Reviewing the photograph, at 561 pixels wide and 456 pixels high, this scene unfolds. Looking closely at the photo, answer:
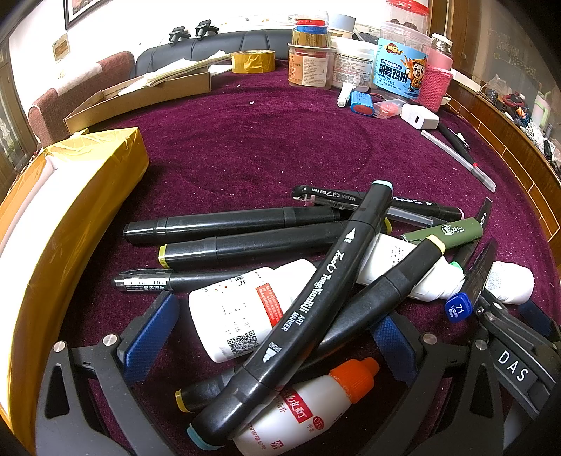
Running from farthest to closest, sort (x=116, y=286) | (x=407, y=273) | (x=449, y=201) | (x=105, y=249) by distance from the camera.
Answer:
1. (x=449, y=201)
2. (x=105, y=249)
3. (x=116, y=286)
4. (x=407, y=273)

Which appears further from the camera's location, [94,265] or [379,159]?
[379,159]

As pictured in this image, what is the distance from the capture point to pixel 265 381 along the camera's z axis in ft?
0.18

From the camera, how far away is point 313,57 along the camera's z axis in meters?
0.26

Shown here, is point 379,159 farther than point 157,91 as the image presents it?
No

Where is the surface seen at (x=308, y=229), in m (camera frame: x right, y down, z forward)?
(0.022, 0.000, 0.121)

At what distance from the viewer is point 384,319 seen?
0.08 m

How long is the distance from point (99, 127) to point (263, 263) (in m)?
0.40

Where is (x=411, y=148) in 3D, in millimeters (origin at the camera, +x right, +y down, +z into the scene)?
(171, -98, 206)

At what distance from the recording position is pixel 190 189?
16.0 cm

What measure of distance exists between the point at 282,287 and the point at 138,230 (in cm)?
9.8

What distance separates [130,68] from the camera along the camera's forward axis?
3.304ft

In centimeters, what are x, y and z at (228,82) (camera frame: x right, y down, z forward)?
(-7.9, -28.4, 34.2)

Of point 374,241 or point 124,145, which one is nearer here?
point 374,241

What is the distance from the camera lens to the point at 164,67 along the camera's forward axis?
1.102ft

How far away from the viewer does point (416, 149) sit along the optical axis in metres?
0.21

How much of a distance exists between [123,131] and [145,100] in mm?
195

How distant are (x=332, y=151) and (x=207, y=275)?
16.0 centimetres

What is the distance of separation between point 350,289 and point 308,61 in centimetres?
35.0

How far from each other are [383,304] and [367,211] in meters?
0.04

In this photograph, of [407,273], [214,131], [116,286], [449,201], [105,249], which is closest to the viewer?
[407,273]

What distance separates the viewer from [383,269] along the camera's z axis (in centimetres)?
9.3

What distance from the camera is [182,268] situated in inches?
4.42
